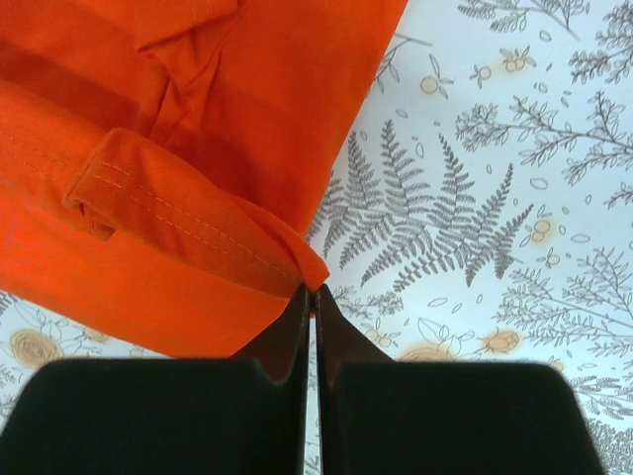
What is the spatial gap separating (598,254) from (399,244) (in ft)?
0.391

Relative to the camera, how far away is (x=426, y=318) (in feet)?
0.840

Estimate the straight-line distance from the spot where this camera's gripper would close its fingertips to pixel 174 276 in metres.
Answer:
0.095

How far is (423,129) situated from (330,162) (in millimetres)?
53

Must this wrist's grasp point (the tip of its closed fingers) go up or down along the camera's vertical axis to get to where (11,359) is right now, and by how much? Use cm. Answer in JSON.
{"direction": "down", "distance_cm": 7.2}

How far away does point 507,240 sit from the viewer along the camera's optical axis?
23.0cm

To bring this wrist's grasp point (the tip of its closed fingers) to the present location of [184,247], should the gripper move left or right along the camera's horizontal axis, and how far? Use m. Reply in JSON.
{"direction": "left", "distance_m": 0.047}

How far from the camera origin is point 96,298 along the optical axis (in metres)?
0.227

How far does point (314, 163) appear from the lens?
0.673ft

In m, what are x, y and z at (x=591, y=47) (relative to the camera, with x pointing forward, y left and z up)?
(0.186, -0.133, 0.094)

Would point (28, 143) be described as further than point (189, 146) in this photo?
No

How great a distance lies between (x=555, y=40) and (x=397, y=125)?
0.274ft

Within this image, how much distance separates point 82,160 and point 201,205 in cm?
4.4

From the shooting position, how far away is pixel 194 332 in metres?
0.228

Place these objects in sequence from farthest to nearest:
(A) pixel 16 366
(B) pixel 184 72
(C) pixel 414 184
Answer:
(A) pixel 16 366 → (C) pixel 414 184 → (B) pixel 184 72

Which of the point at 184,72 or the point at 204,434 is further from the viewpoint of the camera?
the point at 184,72

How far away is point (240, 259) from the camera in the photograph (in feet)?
0.464

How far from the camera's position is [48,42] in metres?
0.193

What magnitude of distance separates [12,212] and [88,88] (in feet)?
0.254

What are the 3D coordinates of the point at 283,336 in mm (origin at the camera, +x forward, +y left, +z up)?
(92, 8, -23)

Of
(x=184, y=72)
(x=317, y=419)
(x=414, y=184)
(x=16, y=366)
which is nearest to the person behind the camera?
(x=317, y=419)

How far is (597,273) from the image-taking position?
235 millimetres

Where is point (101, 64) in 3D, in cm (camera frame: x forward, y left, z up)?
(19.3, 10.8, 8.9)

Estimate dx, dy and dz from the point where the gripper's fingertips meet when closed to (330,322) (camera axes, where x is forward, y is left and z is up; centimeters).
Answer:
(-4.6, -0.5, -0.2)

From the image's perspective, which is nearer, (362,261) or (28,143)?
(28,143)

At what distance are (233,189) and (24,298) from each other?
15.9 centimetres

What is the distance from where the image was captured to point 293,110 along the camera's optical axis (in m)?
0.194
